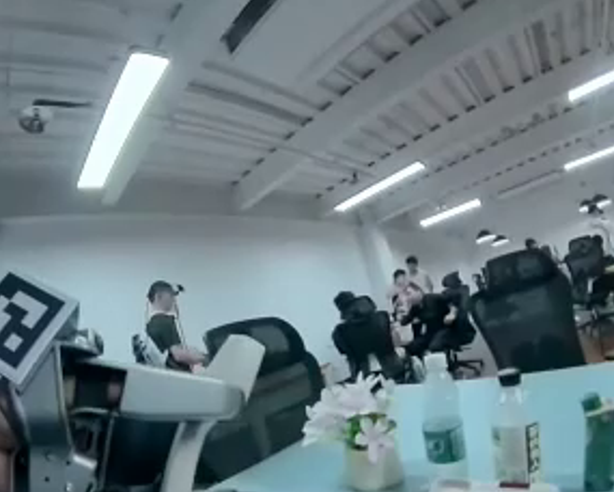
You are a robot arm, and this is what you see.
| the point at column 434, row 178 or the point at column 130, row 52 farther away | the point at column 434, row 178 |
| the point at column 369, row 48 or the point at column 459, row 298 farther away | the point at column 459, row 298 |
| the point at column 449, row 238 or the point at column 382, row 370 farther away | the point at column 449, row 238 |
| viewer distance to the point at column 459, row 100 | 3.39 metres |
